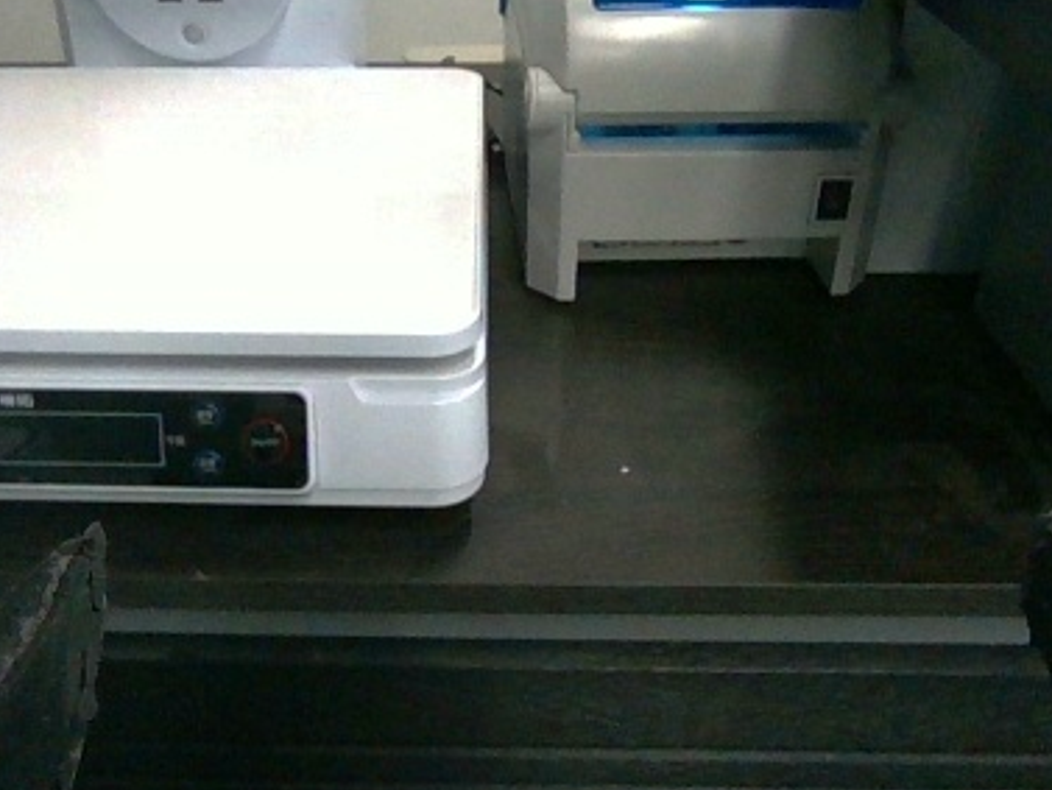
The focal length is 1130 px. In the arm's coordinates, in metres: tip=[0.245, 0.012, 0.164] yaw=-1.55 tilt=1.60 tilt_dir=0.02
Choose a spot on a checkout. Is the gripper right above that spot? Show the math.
Checkout: pixel (707, 461)
Going straight down, the gripper lands: below the image
Gap right in the image ≈ 0.099 m
Gap up in the image ≈ 0.306 m
Image right, in the arm's axes = (cos(yaw), sin(yaw)) = (cos(-1.55), sin(-1.55)) = (0.021, -1.000)
Image up, in the arm's axes = (-sin(yaw), cos(yaw)) = (1.000, 0.021)
Move = gap right · image right + gap up · image up = 0.099 · (0.021, -1.000) + 0.306 · (1.000, 0.021) = (0.308, -0.093) m
Goal = tip + move = (0.245, 0.012) + (0.308, -0.093) = (0.553, -0.081) m
Distance to move = √(0.308² + (-0.093)²) = 0.322 m
Lined up (within 0.02 m)? 0.322 ≥ 0.02, so no
